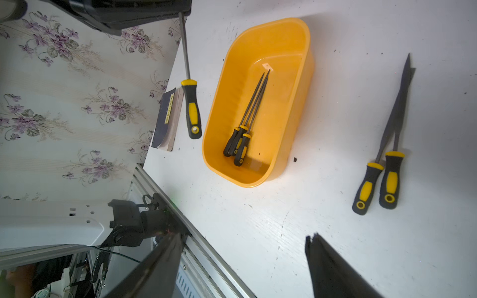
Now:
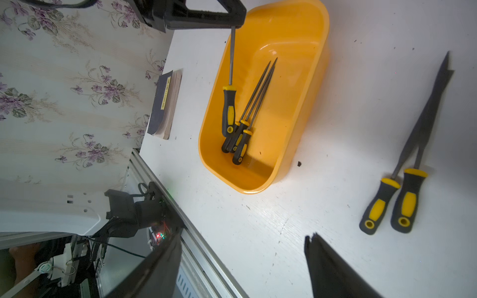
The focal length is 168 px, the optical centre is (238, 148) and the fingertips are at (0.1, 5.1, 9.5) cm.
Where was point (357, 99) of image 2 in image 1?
[340, 99]
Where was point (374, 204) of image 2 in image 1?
[363, 186]
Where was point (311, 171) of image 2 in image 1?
[306, 165]
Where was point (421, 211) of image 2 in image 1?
[403, 187]
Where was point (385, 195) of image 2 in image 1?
[371, 177]
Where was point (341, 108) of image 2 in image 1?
[328, 107]
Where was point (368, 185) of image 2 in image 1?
[357, 171]
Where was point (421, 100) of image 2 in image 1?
[393, 94]
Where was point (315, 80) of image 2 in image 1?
[302, 83]
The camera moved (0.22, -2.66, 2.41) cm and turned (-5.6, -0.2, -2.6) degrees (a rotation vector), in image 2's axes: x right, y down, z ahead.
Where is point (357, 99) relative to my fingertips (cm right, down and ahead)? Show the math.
In image 1: (340, 99)
Lens distortion: small
Without the rotation = (340, 99) rotated by (5.6, 0.2, 2.6) degrees = (347, 85)
Shift in y = 85 - 99 = -14 px
Pixels from centre = 85 - 148 = -63 px
Depth = (focal length * move down - pixels from centre * move ahead) / shift = (168 * (-2.66) - (-63) * 2.41) / (-14) = (-446.88 - (-151.83)) / (-14) = -295.05 / (-14) = 21.1 cm
Right of the camera: about 15.0 cm
Down from the camera: about -5.7 cm
Offset = (right, down, depth) - fingertips = (15.0, -5.7, 21.1) - (0.1, 5.1, 9.5) = (14.9, -10.8, 11.6) cm
Between the fingers? no
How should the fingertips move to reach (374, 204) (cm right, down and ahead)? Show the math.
In image 1: (363, 186)
Lens distortion: small
Without the rotation = (363, 186) rotated by (5.6, 0.2, 2.6) degrees = (360, 175)
Shift in y = 175 - 204 = -29 px
Pixels from centre = 175 - 148 = 27 px
Depth = (focal length * move down - pixels from centre * move ahead) / shift = (168 * (-2.66) - 27 * 2.41) / (-29) = (-446.88 - 65.07) / (-29) = -511.95 / (-29) = 17.7 cm
Right of the camera: about 14.4 cm
Down from the camera: about 5.5 cm
Offset = (right, down, depth) - fingertips = (14.4, 5.5, 17.7) - (0.1, 5.1, 9.5) = (14.3, 0.4, 8.2) cm
Between the fingers? no
